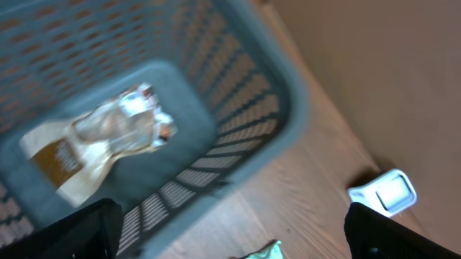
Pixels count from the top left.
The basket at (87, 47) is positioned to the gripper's left.
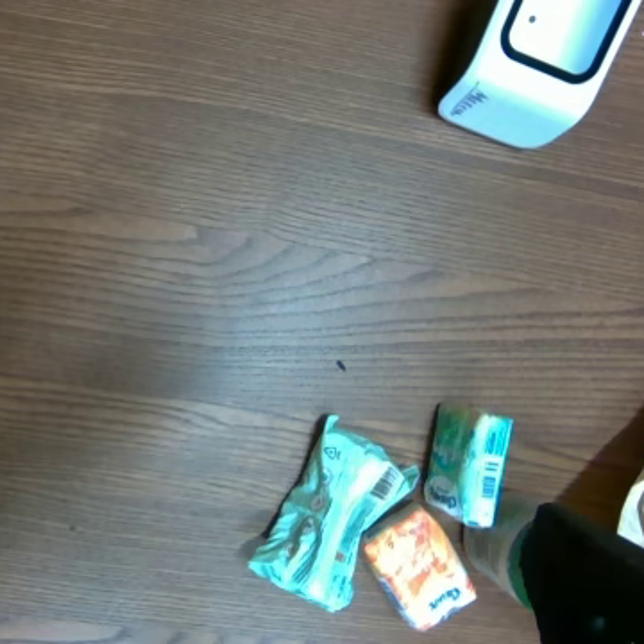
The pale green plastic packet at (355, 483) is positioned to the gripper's right.
